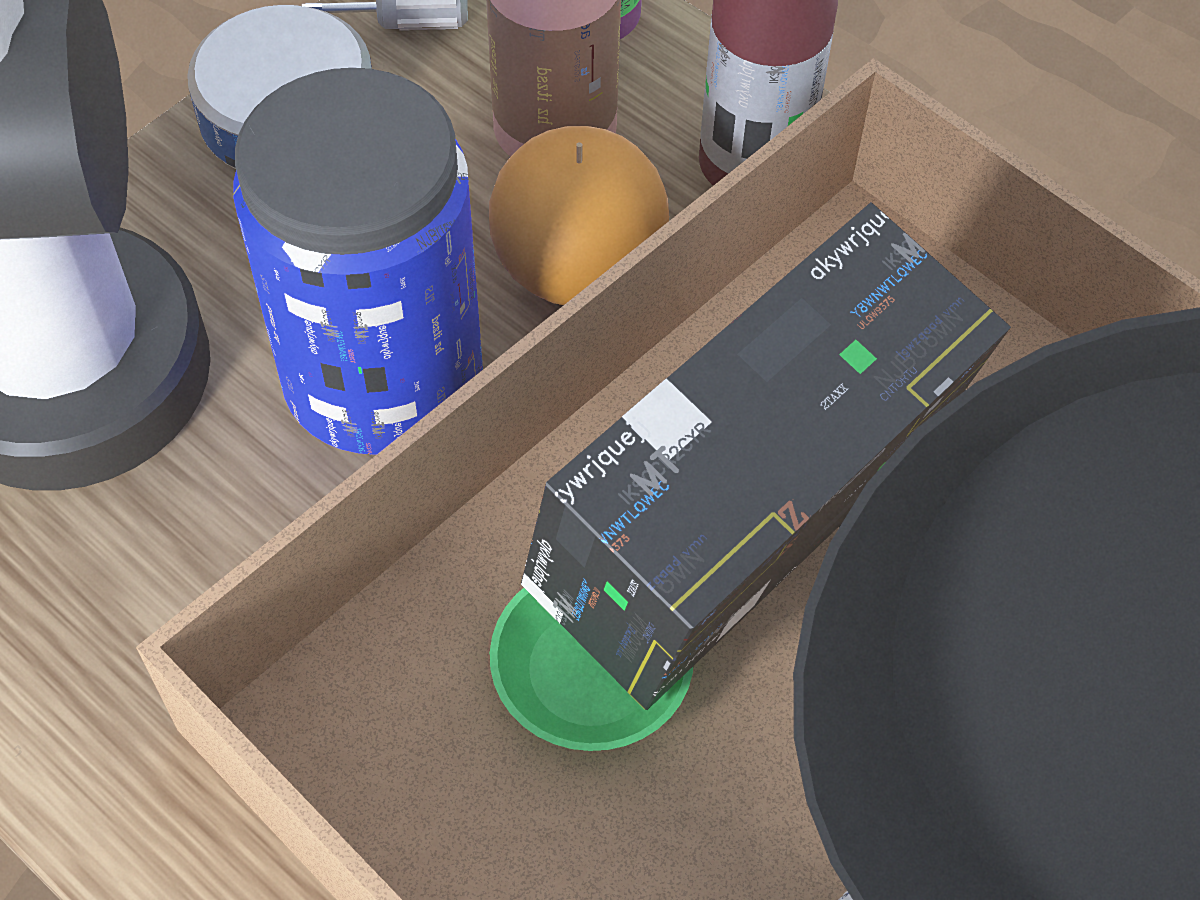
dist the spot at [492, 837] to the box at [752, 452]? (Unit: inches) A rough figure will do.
Between the spot at [492, 837] and the box at [752, 452], the distance is 7 inches.

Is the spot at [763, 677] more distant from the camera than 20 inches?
yes

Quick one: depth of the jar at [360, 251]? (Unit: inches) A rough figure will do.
From the lens, the jar at [360, 251] is about 24 inches away.

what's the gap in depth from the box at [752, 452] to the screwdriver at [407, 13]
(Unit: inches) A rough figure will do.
Seen from the camera, the screwdriver at [407, 13] lies further off than the box at [752, 452] by about 10 inches.

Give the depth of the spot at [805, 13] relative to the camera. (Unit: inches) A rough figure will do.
Looking through the camera, the spot at [805, 13] is about 28 inches away.

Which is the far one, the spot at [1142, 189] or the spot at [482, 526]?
For the spot at [1142, 189] versus the spot at [482, 526], the deeper object is the spot at [1142, 189].

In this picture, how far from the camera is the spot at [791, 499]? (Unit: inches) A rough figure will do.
From where the picture was taken, the spot at [791, 499] is about 23 inches away.

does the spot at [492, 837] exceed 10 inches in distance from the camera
yes

